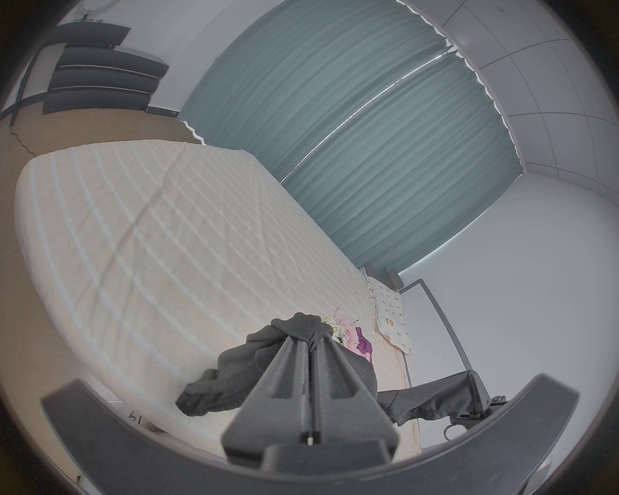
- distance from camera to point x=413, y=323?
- 4.0 ft
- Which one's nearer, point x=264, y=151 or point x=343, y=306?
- point x=343, y=306
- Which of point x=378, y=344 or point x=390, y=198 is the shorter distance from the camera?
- point x=378, y=344
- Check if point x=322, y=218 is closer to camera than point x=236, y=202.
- no
